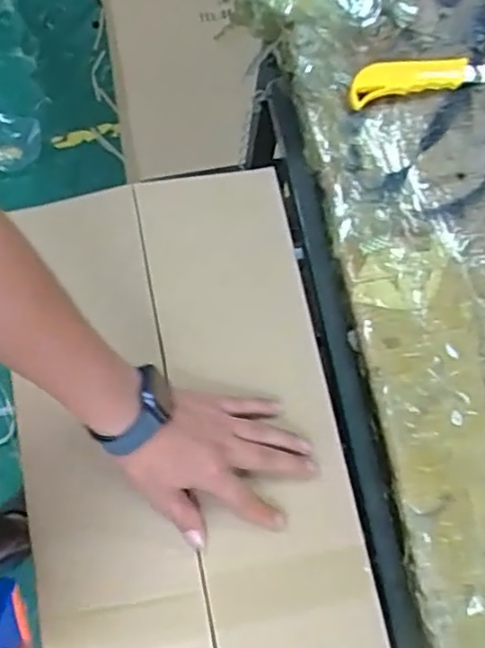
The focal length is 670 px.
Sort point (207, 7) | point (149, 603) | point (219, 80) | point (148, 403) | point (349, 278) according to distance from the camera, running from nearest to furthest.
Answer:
point (148, 403), point (149, 603), point (349, 278), point (207, 7), point (219, 80)

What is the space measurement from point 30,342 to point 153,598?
10.91 inches

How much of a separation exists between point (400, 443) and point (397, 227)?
21.3 centimetres

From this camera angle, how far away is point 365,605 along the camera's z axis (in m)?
0.607

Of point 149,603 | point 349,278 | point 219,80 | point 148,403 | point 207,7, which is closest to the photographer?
point 148,403

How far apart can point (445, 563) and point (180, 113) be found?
1195 millimetres

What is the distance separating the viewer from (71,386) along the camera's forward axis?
490mm

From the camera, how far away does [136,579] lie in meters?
0.597

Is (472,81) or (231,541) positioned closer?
(231,541)

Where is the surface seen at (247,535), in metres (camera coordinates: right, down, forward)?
(0.004, 0.193, 0.617)

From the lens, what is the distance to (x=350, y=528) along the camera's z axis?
2.031 ft

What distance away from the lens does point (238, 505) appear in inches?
23.09

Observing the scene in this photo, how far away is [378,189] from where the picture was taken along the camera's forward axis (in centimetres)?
68.9

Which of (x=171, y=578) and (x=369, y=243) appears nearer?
(x=171, y=578)

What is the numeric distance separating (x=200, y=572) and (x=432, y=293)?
1.122 ft

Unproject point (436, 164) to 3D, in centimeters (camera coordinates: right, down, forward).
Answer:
(20.0, -16.5, 70.4)

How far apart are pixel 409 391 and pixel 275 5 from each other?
1.380 feet

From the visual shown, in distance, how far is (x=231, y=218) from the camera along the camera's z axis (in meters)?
0.755

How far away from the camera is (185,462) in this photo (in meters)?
0.554

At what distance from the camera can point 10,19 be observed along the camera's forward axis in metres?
1.553

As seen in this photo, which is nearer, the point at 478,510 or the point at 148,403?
the point at 148,403

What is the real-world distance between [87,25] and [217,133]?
1.340ft

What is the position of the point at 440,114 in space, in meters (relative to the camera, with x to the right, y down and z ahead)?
(0.206, -0.219, 0.712)
